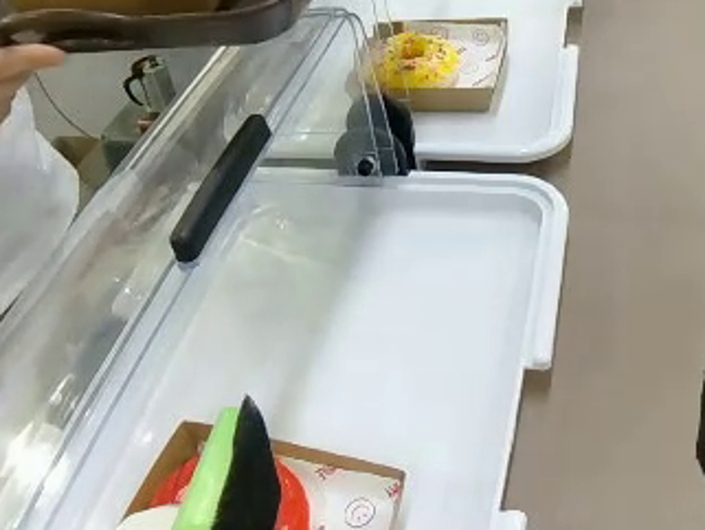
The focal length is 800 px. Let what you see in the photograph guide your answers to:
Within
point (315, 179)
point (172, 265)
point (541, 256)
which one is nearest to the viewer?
point (172, 265)

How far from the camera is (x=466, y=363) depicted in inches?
19.66

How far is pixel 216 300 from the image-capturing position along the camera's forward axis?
579 millimetres

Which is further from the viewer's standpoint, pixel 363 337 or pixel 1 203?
pixel 1 203

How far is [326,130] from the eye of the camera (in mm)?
682

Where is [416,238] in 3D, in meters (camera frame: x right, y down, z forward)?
(0.047, -0.019, 0.589)

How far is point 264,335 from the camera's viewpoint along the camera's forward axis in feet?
1.795

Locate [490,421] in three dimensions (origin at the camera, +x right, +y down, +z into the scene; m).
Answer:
(0.081, 0.094, 0.465)

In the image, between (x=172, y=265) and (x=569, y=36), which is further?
(x=569, y=36)

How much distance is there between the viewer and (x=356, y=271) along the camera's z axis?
1.890 feet

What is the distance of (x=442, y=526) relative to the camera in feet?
1.381

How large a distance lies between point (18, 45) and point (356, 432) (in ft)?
0.967

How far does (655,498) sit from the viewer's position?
1.353 feet

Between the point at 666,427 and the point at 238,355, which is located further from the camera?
the point at 238,355

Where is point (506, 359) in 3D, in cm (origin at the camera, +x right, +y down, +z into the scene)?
(9.7, 6.1, 49.7)

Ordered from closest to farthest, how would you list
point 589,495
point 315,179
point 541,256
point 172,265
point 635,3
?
point 172,265, point 589,495, point 541,256, point 315,179, point 635,3

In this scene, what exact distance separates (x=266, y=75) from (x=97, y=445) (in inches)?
8.87

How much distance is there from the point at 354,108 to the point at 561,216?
172 mm

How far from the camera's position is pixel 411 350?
51.7 centimetres

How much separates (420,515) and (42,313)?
227 mm

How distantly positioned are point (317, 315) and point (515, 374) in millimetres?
149

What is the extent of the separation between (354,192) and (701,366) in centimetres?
29.7

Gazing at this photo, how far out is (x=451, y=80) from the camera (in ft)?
2.380
